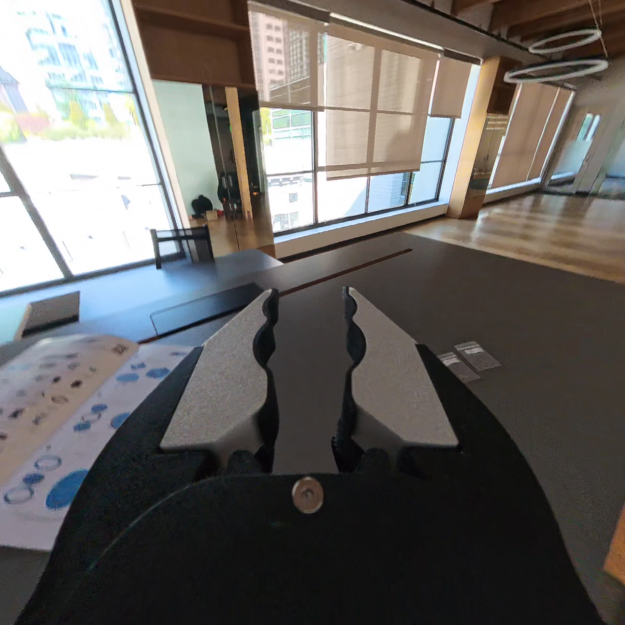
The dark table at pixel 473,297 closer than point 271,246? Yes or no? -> Yes.
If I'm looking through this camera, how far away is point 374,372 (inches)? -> 3.2 inches.
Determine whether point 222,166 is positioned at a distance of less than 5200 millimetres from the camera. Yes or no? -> Yes.
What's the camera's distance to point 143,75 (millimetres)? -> 2240 millimetres.
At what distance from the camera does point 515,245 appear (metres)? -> 4.404 metres.
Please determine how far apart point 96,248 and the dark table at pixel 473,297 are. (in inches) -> 144.1 inches.
